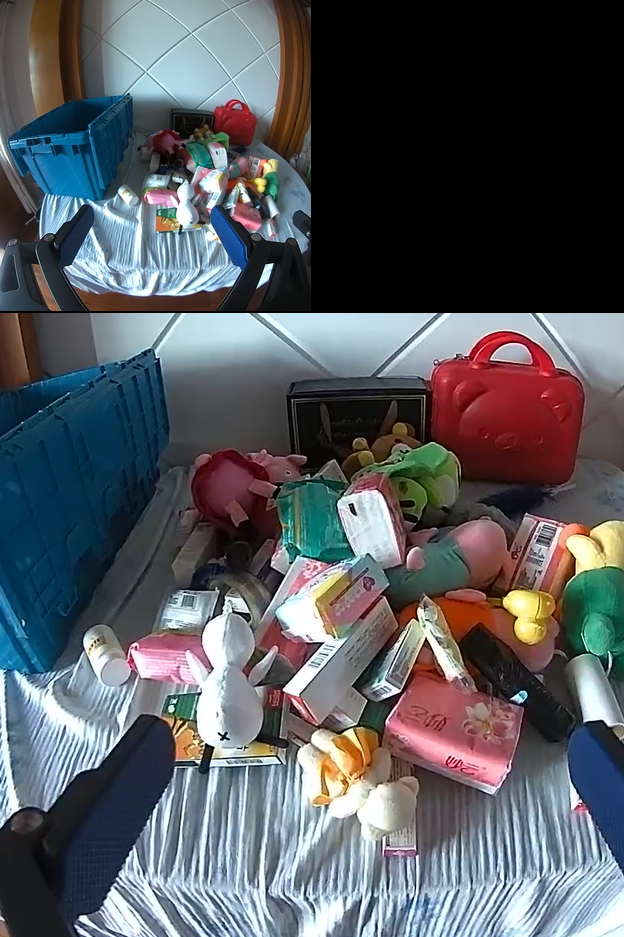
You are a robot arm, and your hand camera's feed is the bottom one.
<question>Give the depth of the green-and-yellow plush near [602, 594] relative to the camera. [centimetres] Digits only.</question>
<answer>44.2</answer>
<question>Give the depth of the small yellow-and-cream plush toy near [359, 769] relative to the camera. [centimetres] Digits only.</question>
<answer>38.9</answer>
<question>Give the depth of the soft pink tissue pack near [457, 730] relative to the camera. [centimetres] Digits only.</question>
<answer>40.1</answer>
